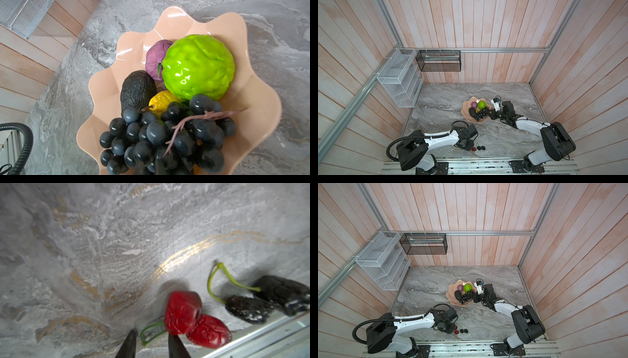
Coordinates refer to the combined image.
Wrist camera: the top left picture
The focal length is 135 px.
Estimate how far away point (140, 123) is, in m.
0.14
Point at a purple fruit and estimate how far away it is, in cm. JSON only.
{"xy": [154, 59], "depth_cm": 18.8}
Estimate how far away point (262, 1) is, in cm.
20.4
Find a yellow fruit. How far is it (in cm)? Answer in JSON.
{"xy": [162, 99], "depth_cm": 16.3}
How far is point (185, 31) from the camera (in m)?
0.20
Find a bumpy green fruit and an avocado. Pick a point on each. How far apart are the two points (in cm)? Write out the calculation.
Bumpy green fruit: pixel (197, 65), depth ≈ 12.4 cm
Avocado: pixel (137, 89), depth ≈ 19.3 cm
Gap across the image ≈ 6.4 cm
Depth gap = 19.3 - 12.4 = 6.9 cm
Straight-line distance = sqrt(gap across the image^2 + depth gap^2) = sqrt(6.4^2 + 6.9^2) = 9.4 cm
